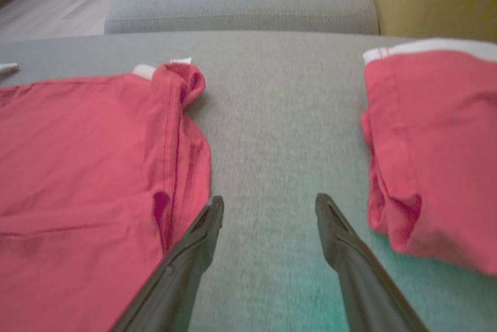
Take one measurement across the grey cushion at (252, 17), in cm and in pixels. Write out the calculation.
Physical size ≈ 50.8 cm
Opposite edges: (107, 17), (376, 17)
Apparent size = 376 - 107 = 269 px
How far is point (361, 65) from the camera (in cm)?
21.3
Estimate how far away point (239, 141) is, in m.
0.160
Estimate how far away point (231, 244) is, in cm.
12.4
